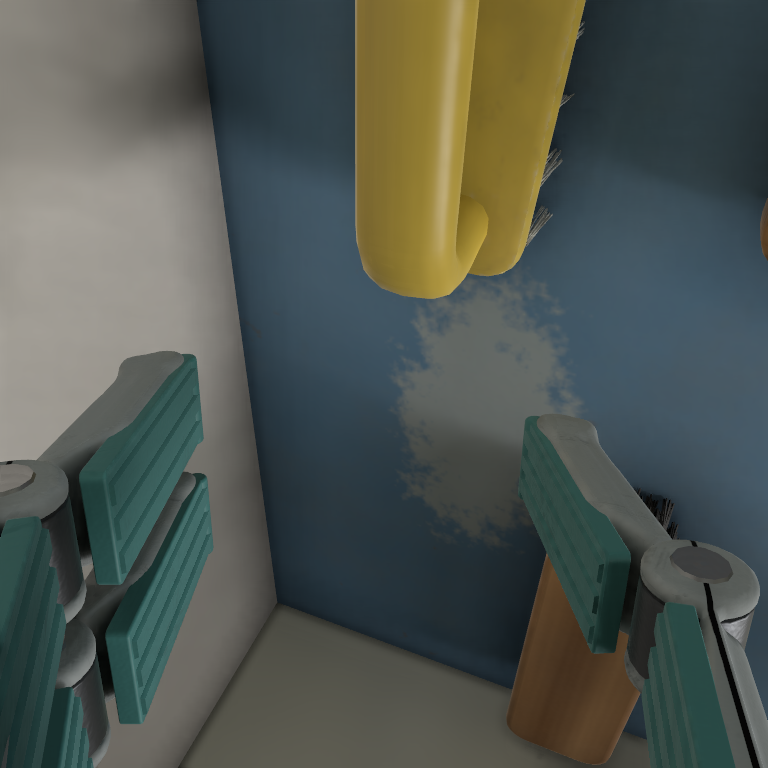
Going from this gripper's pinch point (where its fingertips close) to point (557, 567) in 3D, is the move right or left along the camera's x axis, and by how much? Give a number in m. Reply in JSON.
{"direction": "right", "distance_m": 0.033}

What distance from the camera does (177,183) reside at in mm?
264

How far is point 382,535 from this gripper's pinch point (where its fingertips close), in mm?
264

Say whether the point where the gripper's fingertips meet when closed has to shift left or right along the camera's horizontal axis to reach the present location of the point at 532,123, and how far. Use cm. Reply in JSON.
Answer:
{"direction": "right", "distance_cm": 4.4}

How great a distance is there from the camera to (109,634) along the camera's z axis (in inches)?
4.04

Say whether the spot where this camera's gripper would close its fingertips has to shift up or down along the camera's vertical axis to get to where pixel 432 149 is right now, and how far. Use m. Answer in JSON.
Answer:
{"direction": "up", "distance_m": 0.074}

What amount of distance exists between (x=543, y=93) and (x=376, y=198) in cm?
5.7

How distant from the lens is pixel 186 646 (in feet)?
1.196

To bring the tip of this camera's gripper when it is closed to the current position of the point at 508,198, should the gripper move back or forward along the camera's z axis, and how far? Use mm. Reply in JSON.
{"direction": "forward", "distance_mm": 79}

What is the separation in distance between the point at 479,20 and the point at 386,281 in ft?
0.235

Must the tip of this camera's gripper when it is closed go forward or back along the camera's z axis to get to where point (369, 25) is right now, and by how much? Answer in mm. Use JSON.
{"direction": "forward", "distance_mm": 19}

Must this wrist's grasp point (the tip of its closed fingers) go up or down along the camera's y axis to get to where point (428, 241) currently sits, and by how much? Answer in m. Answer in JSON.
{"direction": "up", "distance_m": 0.056}

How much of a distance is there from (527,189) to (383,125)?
0.205 ft

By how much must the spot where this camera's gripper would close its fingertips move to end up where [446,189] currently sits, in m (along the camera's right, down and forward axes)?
(0.018, -0.067, 0.037)

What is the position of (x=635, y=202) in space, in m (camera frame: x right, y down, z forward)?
(0.082, -0.059, 0.233)

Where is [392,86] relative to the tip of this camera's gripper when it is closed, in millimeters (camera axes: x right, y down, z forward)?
(5, -85, 23)

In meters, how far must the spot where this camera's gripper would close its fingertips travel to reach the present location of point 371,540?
0.271

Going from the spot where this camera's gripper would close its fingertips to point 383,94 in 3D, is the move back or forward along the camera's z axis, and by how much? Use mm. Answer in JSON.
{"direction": "forward", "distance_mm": 25}

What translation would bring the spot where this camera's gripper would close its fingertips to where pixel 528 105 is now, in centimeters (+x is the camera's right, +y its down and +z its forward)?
(4.3, -9.6, 6.2)

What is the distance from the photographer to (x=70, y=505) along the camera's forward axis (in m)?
0.092
